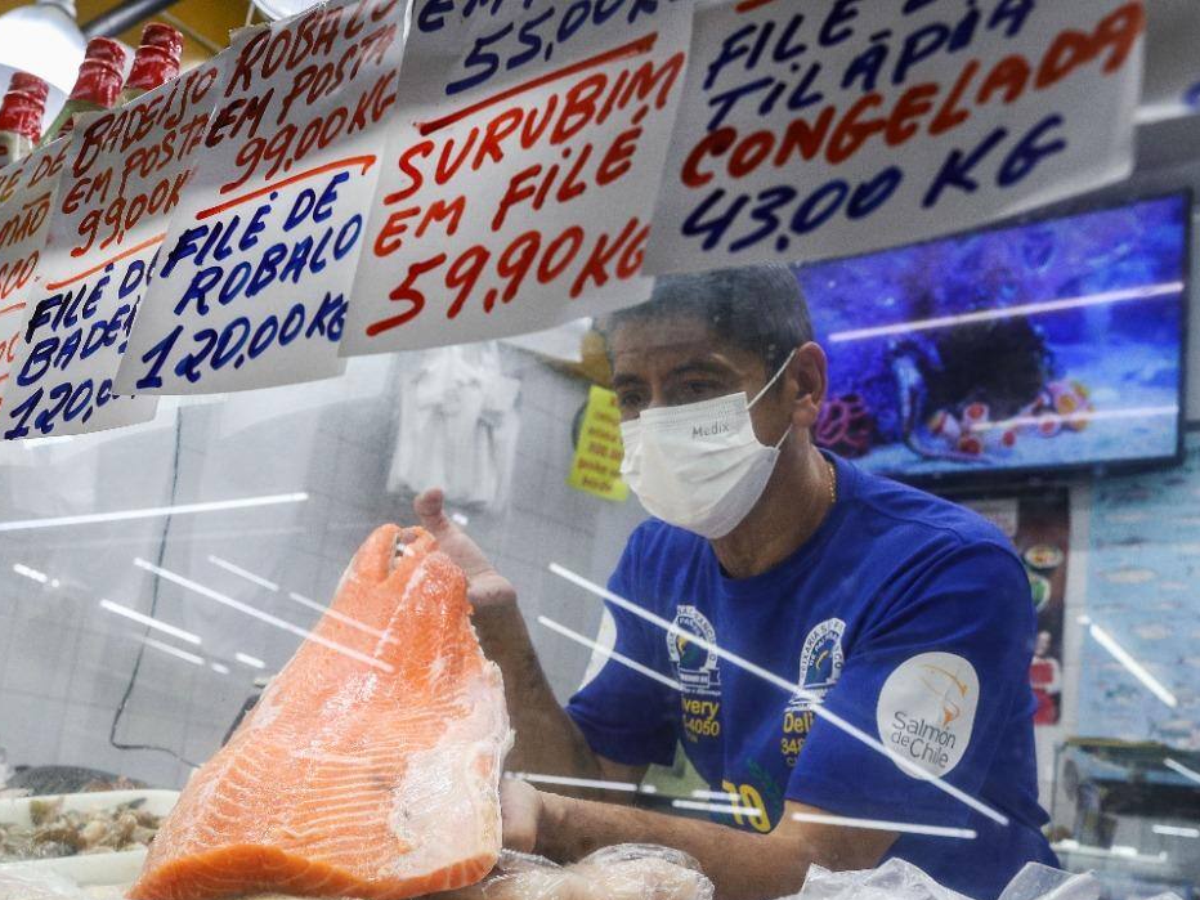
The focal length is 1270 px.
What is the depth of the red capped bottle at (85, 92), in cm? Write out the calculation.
Endpoints: (99, 37), (47, 143)
Real size: about 20.4 cm
Size in the image = sqrt((99 - 47)^2 + (143 - 37)^2) = 118 px
Depth = focal length * real size / size in the image = 1270 * 20.4 / 118 = 219.6 cm
